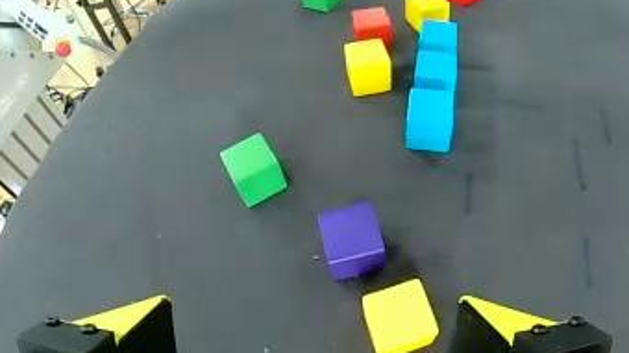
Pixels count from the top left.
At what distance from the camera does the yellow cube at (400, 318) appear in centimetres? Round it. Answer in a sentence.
Along the camera's viewing axis, the yellow cube at (400, 318) is 17 centimeters out.
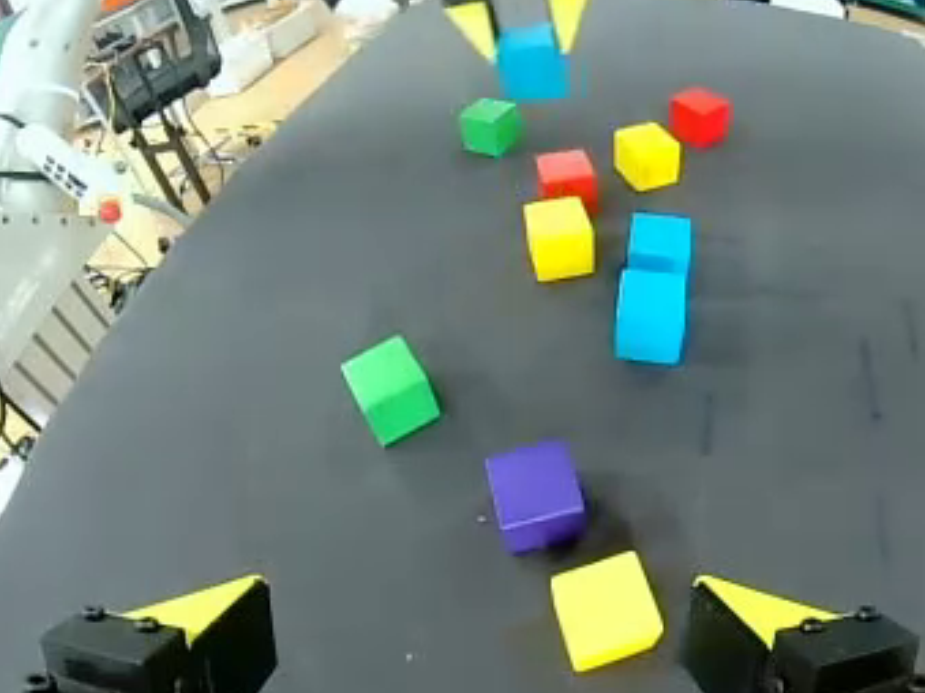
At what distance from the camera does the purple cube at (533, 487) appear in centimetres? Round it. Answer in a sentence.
Along the camera's viewing axis, the purple cube at (533, 487) is 20 centimeters out.
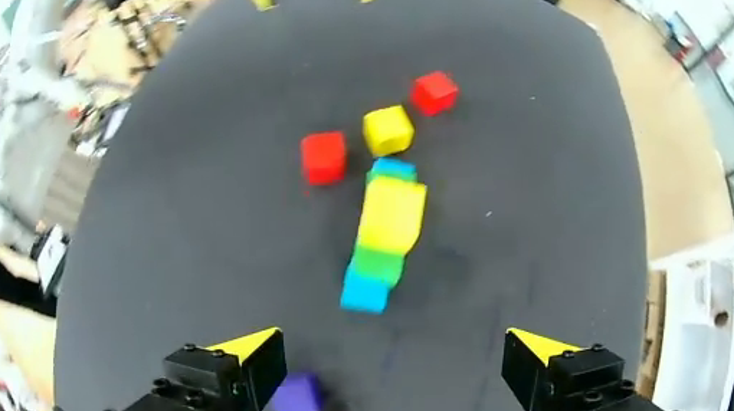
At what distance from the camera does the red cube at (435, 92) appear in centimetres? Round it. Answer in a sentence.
Along the camera's viewing axis, the red cube at (435, 92) is 27 centimeters out.
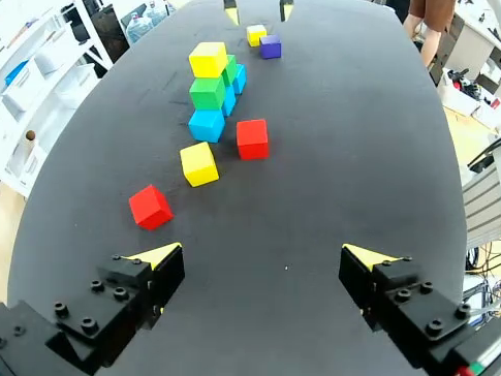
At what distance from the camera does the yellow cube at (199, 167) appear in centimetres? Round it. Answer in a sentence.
Along the camera's viewing axis, the yellow cube at (199, 167) is 20 centimeters out.
